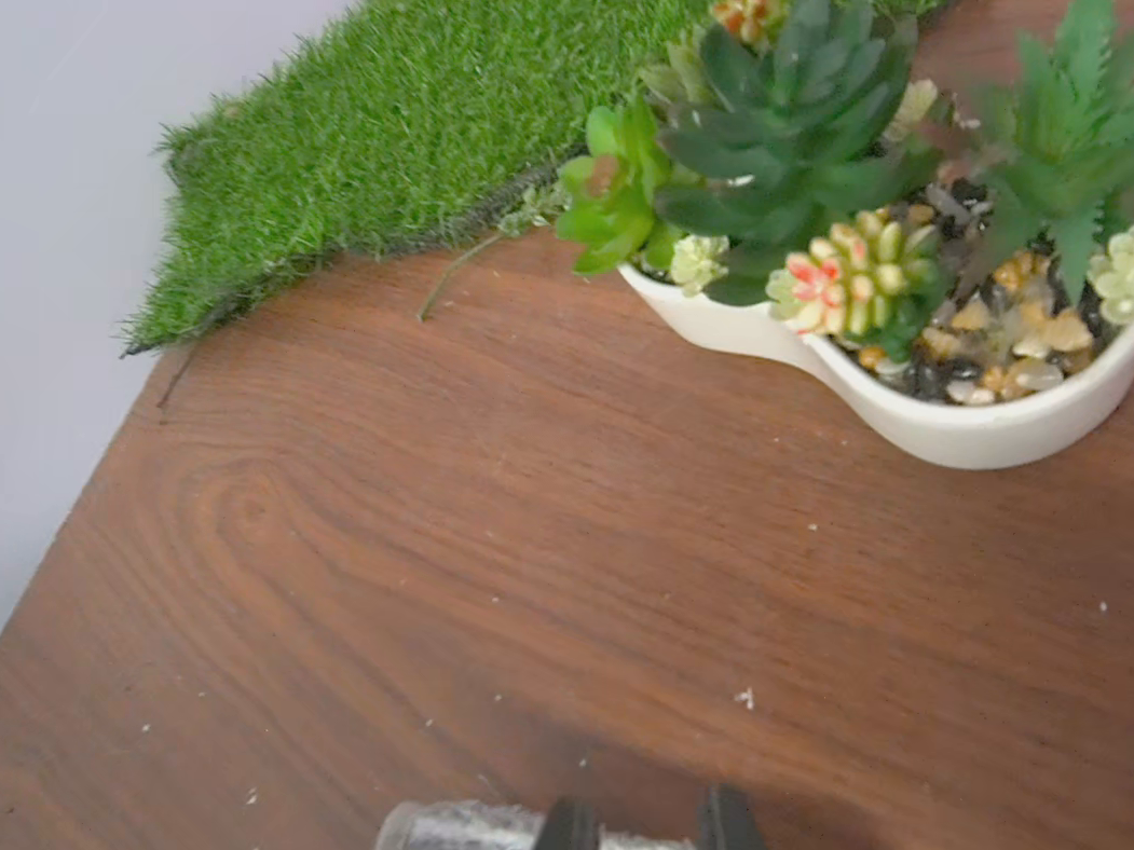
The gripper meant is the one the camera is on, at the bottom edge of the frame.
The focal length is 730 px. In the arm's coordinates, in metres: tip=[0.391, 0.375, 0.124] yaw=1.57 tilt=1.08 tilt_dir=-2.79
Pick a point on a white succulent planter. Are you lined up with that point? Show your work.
White succulent planter: at (997, 436)
Going straight down, the gripper lands at: (847, 848)
Offset right in the picture ≈ 0.053 m
Offset up in the picture ≈ 0.077 m
Picture right, in the arm's axes = (cos(yaw), sin(yaw)) = (cos(1.57), sin(1.57)) = (0.001, 1.000)
Picture up, in the arm's axes = (-sin(yaw), cos(yaw)) = (-1.000, 0.001)
Move = offset right × picture right + offset up × picture up = 0.053 × (0.001, 1.000) + 0.077 × (-1.000, 0.001) = (-0.077, 0.053) m
Goal = tip + move = (0.391, 0.375) + (-0.077, 0.053) = (0.314, 0.428) m
Length of the move = √((-0.077)² + 0.053²) = 0.093 m
Lined up (within 0.02 m)? 0.093 ≥ 0.02, so no
